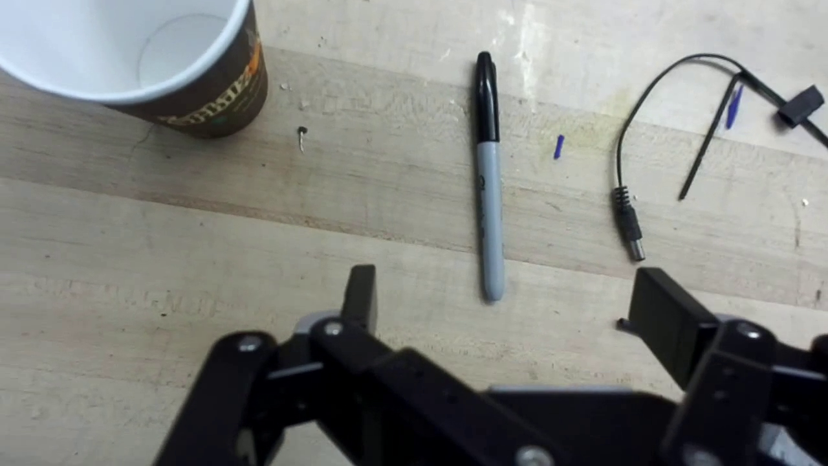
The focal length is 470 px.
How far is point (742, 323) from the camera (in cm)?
11.9
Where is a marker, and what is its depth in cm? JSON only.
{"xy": [487, 79], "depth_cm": 26.1}
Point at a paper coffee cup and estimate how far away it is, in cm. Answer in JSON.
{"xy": [159, 59], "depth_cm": 23.9}
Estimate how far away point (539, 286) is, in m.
0.269
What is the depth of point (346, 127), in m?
0.259
